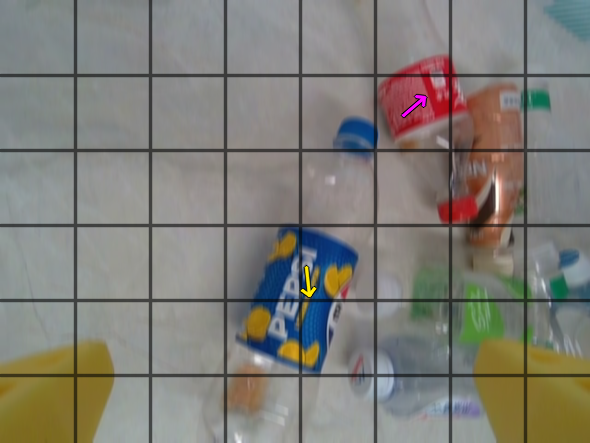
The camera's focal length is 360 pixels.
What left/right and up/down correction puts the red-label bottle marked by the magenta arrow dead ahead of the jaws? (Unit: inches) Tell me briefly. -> I'd say 4.0 inches to the right and 1.5 inches up.
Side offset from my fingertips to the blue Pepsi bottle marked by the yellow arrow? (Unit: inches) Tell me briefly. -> Roughly 0.4 inches to the right.
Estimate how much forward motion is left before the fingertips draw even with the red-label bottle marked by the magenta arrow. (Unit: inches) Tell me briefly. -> About 8.5 inches, forward only.
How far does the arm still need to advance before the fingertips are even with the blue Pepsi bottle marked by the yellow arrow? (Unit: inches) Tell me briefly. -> That'd be 4.0 inches.
